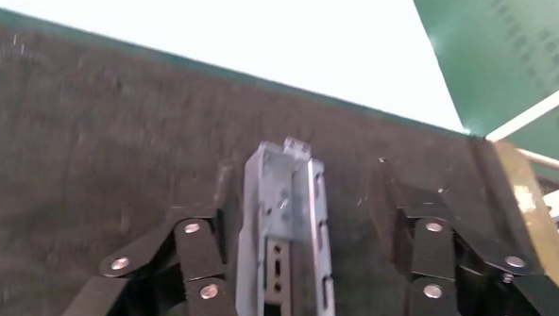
Question: Estimate the distance between the camera and the point at 135,91. Round it.
Answer: 20 cm.

Question: How far does the black container located at 20,174 lie from the point of view of this shot? Round it.
Answer: 16 cm.

Question: Tell me the distance from the viewpoint to the point at 508,182. Round it.
Answer: 31 cm.

Question: How far is the point at 531,211 from me, looking through this camera? Round it.
Answer: 30 cm.

